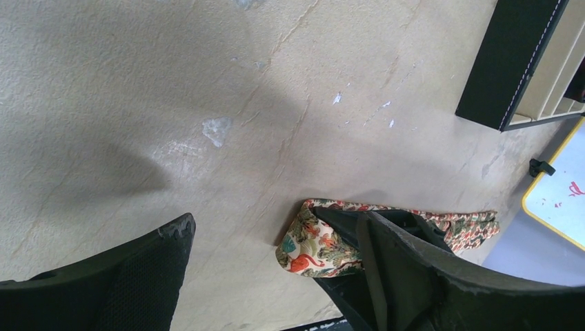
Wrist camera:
Tell me the distance between the camera and the spot at x=156, y=236. Measure in centimeters. Answer: The distance from the camera to the spot at x=156, y=236 comes out to 10.9 cm.
So how far is the spot at x=342, y=162 from the spot at x=371, y=45, in centimeters? Answer: The spot at x=342, y=162 and the spot at x=371, y=45 sit about 8.7 cm from each other.
For this photo, is the spot at x=417, y=217 or the spot at x=371, y=45 closer to the camera? Answer: From the camera's viewpoint, the closer of the spot at x=417, y=217 and the spot at x=371, y=45 is the spot at x=371, y=45.
How far does the camera sit from the spot at x=563, y=78, in centimeters? Answer: From where the picture was taken, the spot at x=563, y=78 is about 31.2 cm away.
Depth estimate for the spot at x=256, y=203, please. Measure in centimeters. Answer: Looking through the camera, the spot at x=256, y=203 is about 20.2 cm away.
Estimate depth: the spot at x=342, y=162. Measure in centimeters. Answer: The distance between the lens and the spot at x=342, y=162 is 23.4 cm.
From where this photo was taken, how far away is the spot at x=341, y=61, in centimeters? Answer: Relative to the camera, the spot at x=341, y=61 sits at a depth of 18.9 cm.
Not the pixel distance, the real one: how far is the spot at x=341, y=61 from the spot at x=417, y=217, in centimeters? Answer: The direct distance between the spot at x=341, y=61 and the spot at x=417, y=217 works out to 13.5 cm.
